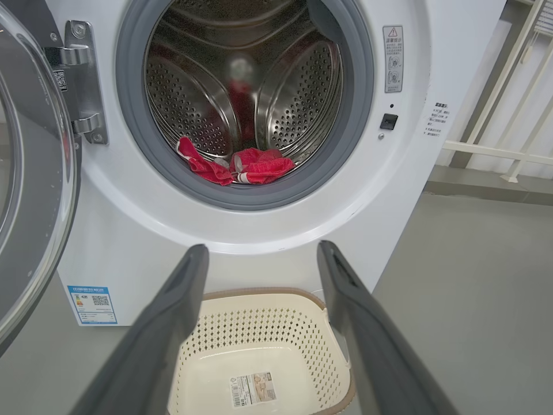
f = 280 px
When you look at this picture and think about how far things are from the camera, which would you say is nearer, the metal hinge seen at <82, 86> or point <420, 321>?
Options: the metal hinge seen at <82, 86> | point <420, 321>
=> the metal hinge seen at <82, 86>
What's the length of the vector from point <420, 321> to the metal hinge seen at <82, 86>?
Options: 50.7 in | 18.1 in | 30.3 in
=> 30.3 in
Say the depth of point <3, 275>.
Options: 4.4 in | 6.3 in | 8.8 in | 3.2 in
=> 8.8 in
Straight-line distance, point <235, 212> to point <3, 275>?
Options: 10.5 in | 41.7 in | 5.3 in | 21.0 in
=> 10.5 in
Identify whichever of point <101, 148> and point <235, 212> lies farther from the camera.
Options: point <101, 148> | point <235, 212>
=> point <235, 212>
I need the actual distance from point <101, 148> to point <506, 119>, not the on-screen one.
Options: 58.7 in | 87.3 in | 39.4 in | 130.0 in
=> 58.7 in
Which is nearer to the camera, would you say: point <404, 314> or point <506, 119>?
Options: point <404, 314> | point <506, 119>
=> point <404, 314>
